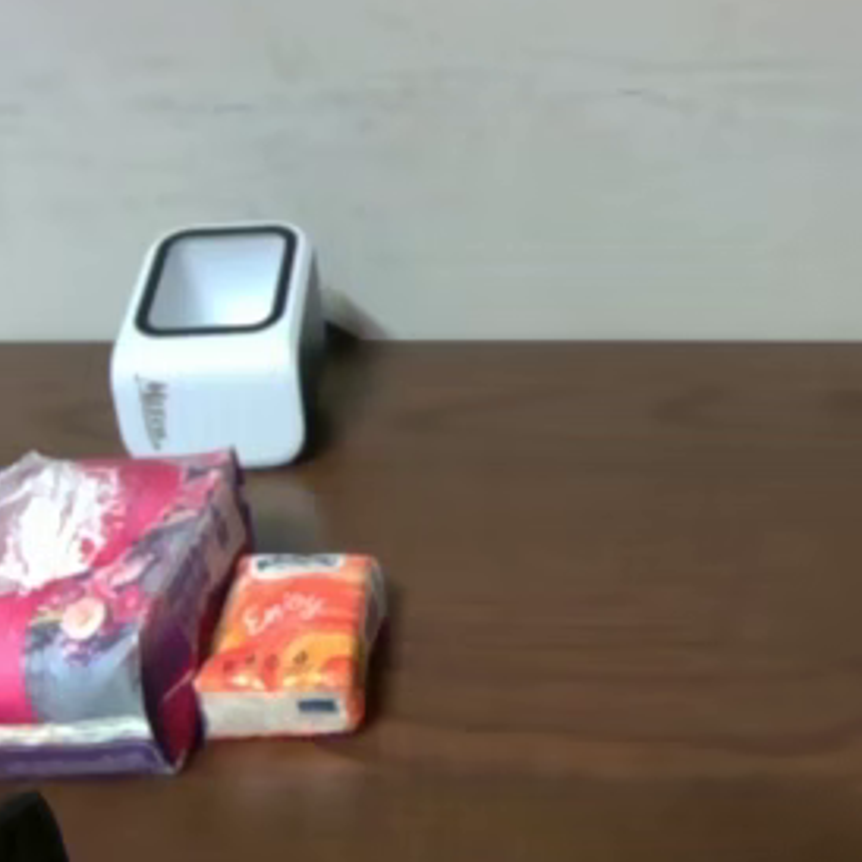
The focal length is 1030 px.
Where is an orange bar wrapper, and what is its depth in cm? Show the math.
Pixel: (303, 611)
Endpoints: (215, 646), (369, 646)
Apparent span = 369 - 215 = 154 px
Actual span: about 5.1 cm
Distance = focal length * actual span / apparent span = 1030 * 5.1 / 154 = 34.1 cm
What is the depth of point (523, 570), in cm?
41.6
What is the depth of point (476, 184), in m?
0.566
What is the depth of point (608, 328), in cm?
60.7
